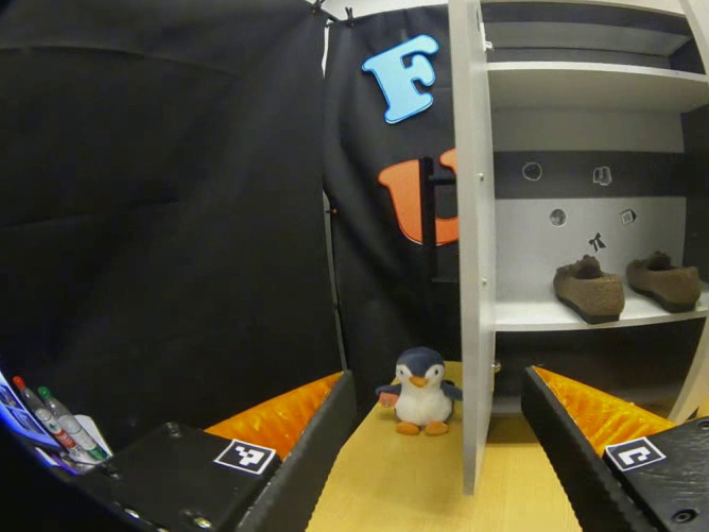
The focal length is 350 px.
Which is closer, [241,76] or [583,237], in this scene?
[583,237]

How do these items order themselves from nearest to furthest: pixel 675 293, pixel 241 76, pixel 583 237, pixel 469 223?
pixel 469 223, pixel 675 293, pixel 583 237, pixel 241 76

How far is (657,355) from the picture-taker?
0.472 meters

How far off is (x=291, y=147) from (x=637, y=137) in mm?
881

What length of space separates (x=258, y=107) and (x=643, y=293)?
3.268 feet

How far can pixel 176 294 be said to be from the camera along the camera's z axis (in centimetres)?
69.6

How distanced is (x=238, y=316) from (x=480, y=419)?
0.688m

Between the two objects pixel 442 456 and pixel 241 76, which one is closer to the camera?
pixel 442 456

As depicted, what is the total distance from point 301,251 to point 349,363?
0.511 m

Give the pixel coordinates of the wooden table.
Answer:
(409, 499)

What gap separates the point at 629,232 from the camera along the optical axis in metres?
0.541

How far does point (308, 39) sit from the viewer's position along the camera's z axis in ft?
2.714

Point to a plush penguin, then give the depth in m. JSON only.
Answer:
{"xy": [421, 390], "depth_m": 0.649}

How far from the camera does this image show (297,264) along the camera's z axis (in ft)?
3.214

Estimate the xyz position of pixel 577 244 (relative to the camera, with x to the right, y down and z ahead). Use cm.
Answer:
(46.4, -4.1, 59.7)

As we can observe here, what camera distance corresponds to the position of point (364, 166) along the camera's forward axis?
3.237 feet

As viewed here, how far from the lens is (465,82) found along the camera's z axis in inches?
7.50

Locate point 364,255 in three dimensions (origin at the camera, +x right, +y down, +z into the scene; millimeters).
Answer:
(31, -37, 1071)

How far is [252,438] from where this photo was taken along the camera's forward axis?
97 mm
